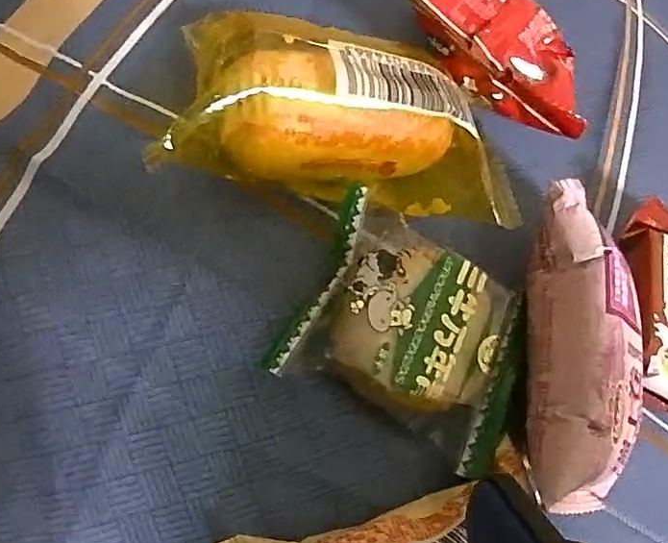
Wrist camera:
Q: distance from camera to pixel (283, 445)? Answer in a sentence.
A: The depth of pixel (283, 445) is 16.3 centimetres.
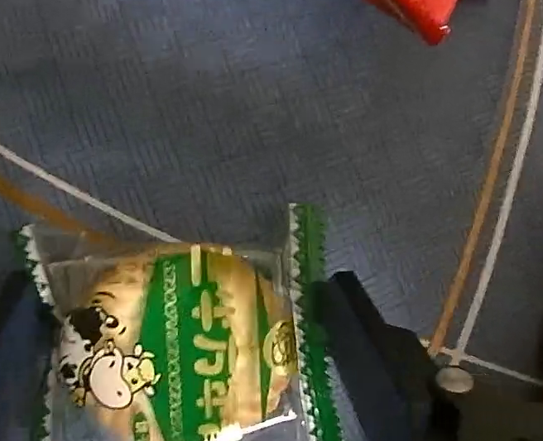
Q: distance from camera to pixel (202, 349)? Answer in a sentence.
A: The depth of pixel (202, 349) is 10.4 centimetres.
